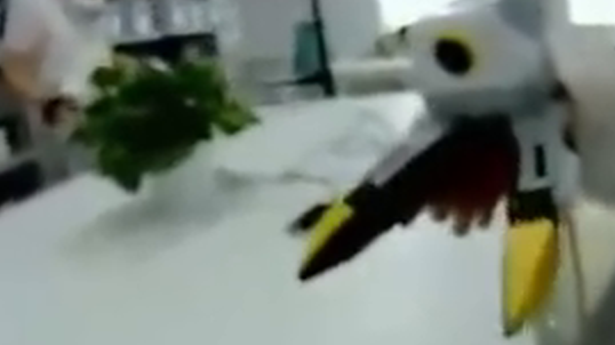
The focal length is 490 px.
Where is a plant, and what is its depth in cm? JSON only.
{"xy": [149, 113], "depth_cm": 83.0}
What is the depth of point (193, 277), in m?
0.657
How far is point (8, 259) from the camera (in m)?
0.817
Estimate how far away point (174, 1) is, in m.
3.769
